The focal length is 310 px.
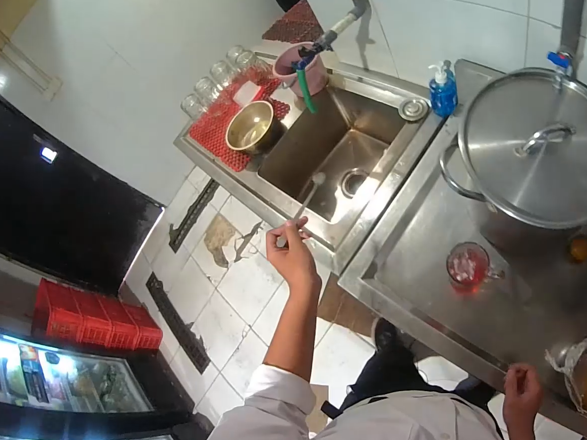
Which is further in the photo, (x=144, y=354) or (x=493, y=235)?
(x=144, y=354)

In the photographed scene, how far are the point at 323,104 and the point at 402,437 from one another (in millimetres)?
1053

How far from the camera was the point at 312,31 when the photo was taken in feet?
3.982

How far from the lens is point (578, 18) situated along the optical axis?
0.693 ft

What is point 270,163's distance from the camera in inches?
41.68

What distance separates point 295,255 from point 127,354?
204.0 cm

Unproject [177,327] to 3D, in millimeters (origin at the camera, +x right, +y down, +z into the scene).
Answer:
(-875, 772, 2068)

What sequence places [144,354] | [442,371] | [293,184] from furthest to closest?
[144,354] > [442,371] > [293,184]

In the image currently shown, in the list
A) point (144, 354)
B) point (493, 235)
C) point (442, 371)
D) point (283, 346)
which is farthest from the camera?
point (144, 354)

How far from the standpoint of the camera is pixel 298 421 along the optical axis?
388mm

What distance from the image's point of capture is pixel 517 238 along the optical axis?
1.898 feet

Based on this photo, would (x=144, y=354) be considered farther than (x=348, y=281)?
Yes

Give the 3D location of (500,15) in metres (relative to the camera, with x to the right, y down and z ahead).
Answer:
(0.379, -0.401, 0.404)

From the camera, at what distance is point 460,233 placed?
2.092ft

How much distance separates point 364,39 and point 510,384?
948mm

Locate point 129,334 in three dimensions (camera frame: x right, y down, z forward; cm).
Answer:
(-118.3, 79.2, 185.7)

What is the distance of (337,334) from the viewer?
4.922 ft

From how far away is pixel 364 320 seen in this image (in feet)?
4.693

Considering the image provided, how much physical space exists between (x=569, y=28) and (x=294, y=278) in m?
0.568

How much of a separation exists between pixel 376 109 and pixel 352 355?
45.20 inches

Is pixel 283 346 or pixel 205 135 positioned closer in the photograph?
pixel 283 346

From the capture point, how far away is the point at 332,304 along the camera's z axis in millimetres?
1580

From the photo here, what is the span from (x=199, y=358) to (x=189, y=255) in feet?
2.446
